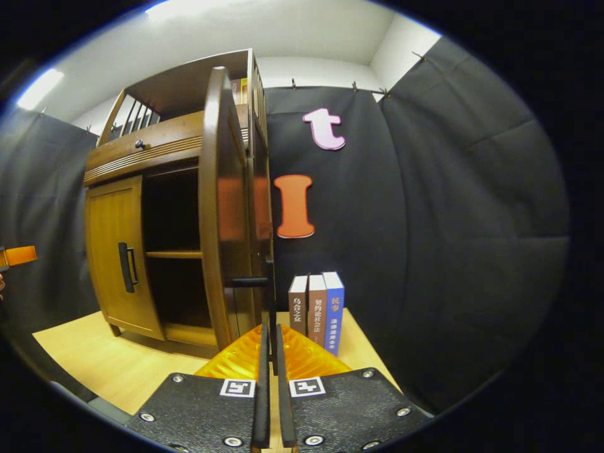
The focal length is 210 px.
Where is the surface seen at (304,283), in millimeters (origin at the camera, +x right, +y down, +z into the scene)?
(11, 165, 499)

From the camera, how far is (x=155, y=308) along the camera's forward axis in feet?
1.259

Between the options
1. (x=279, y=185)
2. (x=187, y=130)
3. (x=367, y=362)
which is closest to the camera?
(x=187, y=130)

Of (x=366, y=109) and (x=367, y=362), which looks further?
(x=366, y=109)

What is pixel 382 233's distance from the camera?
95.7 centimetres

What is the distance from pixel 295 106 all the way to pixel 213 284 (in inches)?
44.95

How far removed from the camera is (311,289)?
44.0cm

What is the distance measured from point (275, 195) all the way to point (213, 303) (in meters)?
0.809

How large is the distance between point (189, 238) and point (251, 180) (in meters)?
0.549

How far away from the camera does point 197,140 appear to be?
0.369 meters

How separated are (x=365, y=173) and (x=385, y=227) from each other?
12.36 inches

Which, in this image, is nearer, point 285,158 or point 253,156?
point 253,156

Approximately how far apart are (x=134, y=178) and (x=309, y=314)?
596 millimetres

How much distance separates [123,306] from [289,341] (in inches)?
24.10

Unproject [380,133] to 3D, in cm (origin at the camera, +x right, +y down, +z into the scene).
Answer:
(47.4, -59.1, 97.3)

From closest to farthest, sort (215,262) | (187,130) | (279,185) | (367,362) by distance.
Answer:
1. (215,262)
2. (187,130)
3. (367,362)
4. (279,185)

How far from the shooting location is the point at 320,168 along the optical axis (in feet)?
3.044

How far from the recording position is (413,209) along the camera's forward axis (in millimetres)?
942

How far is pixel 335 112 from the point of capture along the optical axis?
955 mm

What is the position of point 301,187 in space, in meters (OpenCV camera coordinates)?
(0.002, -0.201, 0.911)

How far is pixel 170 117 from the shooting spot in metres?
0.775

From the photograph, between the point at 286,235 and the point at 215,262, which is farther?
the point at 286,235

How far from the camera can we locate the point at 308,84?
3.156 ft
